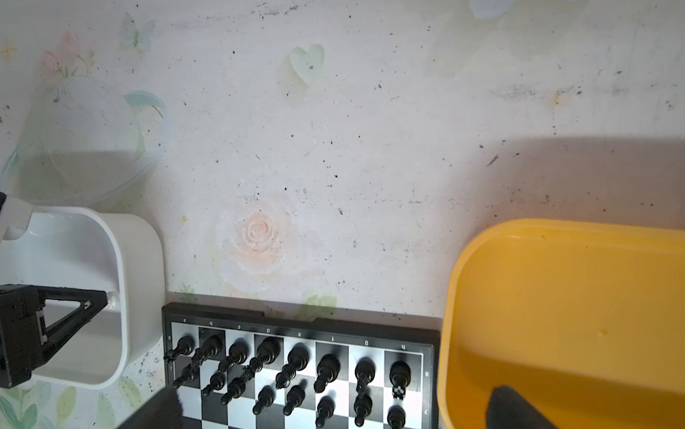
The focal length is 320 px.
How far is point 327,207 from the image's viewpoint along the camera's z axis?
301mm

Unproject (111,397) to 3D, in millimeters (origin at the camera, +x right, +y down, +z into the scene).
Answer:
(-283, 209, 380)

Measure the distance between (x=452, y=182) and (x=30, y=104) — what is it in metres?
0.493

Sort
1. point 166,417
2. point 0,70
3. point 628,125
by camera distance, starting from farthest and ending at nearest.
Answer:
point 0,70 > point 628,125 > point 166,417

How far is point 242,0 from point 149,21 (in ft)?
0.358

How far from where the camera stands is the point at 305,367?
0.957 feet

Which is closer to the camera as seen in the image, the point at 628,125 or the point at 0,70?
the point at 628,125

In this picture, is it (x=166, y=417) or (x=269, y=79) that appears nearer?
(x=166, y=417)

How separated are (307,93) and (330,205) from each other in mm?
100

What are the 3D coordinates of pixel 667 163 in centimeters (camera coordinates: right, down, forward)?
(23.6, -3.5, 24.0)

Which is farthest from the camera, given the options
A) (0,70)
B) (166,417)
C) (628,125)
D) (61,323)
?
(0,70)

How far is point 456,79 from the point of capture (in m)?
0.269

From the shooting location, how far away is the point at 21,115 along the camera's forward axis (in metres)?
0.386

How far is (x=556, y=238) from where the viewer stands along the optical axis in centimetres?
25.3

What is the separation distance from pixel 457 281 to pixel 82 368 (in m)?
0.382

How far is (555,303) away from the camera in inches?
10.14

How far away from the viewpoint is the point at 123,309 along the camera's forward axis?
285 millimetres

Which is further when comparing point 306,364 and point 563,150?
point 306,364

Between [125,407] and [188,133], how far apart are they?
0.315 metres

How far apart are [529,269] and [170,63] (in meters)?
0.386

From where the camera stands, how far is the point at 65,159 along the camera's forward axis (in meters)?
0.374

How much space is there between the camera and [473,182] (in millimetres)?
271

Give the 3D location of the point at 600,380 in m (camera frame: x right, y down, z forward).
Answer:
(0.202, 0.122, 0.254)
